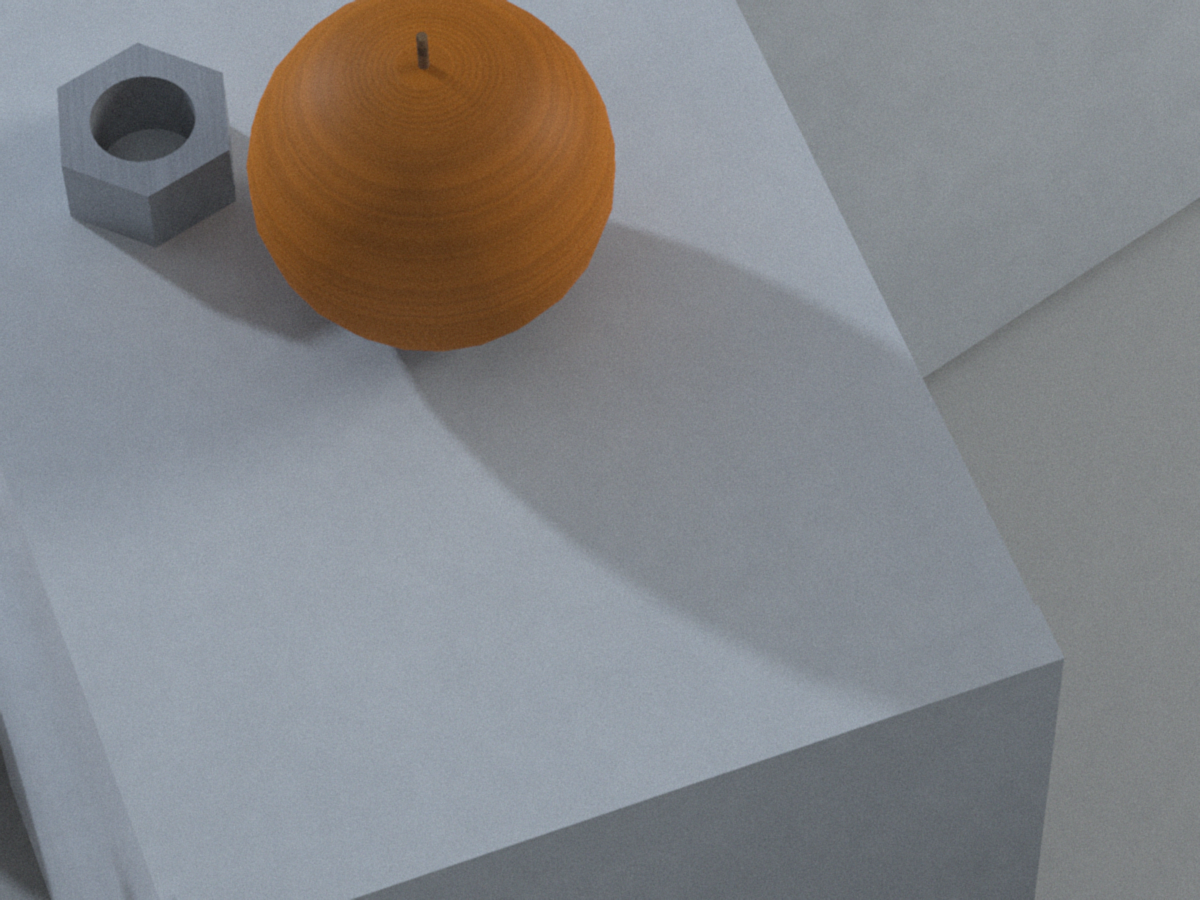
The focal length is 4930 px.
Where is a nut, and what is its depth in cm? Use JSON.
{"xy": [134, 106], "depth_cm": 115.0}
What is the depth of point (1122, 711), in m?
1.557
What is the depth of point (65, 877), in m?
1.400
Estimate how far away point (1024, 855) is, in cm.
114.9
